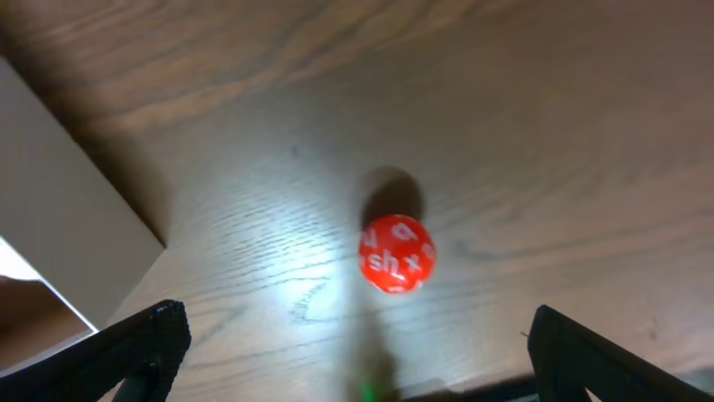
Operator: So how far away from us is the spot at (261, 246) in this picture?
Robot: 32.9 centimeters
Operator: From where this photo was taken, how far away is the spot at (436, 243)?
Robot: 33.7 centimeters
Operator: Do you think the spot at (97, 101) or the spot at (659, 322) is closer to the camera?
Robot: the spot at (97, 101)
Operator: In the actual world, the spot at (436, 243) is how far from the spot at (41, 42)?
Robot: 34.8 centimeters
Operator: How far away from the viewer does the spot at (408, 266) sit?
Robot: 27.0 centimeters
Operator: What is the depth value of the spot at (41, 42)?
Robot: 25.8 centimeters
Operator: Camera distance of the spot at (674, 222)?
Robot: 34.1 centimeters
